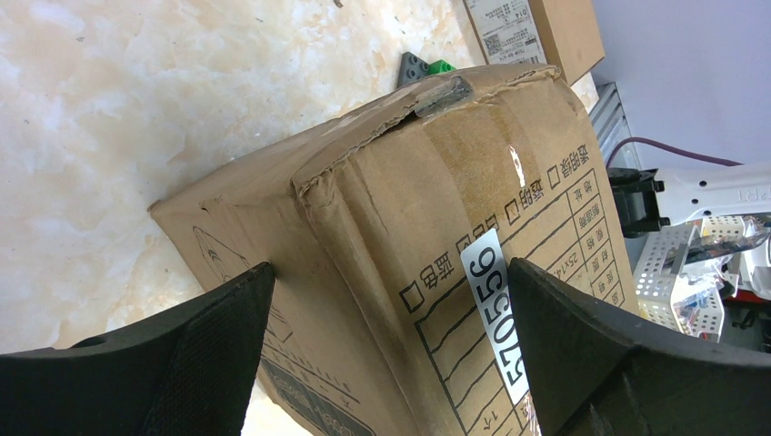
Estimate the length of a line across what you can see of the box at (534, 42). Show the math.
True size ≈ 15.9 cm
Opposite edges: (480, 42), (601, 42)
Size in the image = 601 − 480 = 121 px
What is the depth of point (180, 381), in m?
0.08
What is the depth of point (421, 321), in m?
0.12
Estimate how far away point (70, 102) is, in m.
0.25
